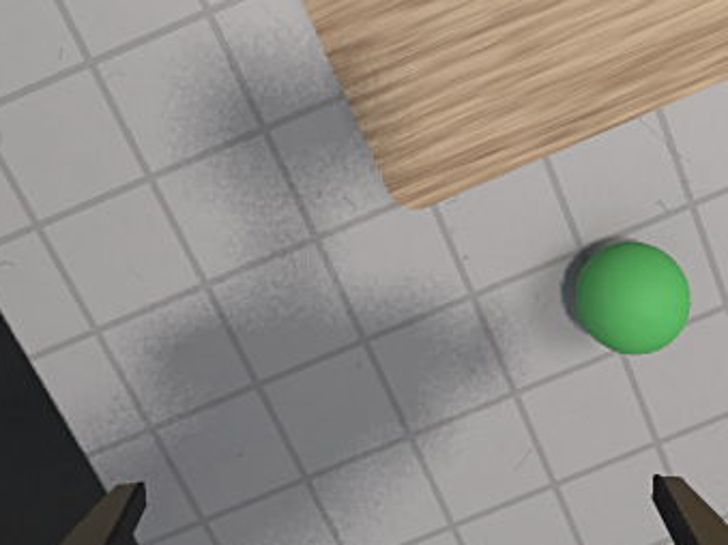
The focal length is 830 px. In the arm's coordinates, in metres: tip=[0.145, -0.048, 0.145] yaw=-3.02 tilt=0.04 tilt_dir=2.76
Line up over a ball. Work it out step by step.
Ball: at (632, 299)
Spot straight below the gripper: (384, 225)
Error right in the image ≈ 0.082 m
Error up in the image ≈ -0.016 m
Image right, in the arm's axes = (cos(yaw), sin(yaw)) = (cos(-3.02), sin(-3.02)) = (-0.993, -0.121)
Image up, in the arm's axes = (-sin(yaw), cos(yaw)) = (0.121, -0.993)
Move = error right * image right + error up * image up = 0.082 * (-0.993, -0.121) + (-0.016) * (0.121, -0.993) = (-0.083, 0.006) m
New position = tip + move = (0.145, -0.048) + (-0.083, 0.006) = (0.062, -0.042) m
Distance to move = sqrt((-0.083)^2 + 0.006^2) = 0.083 m
Lined up before moving (within 0.02 m)? 0.083 >= 0.02, so no
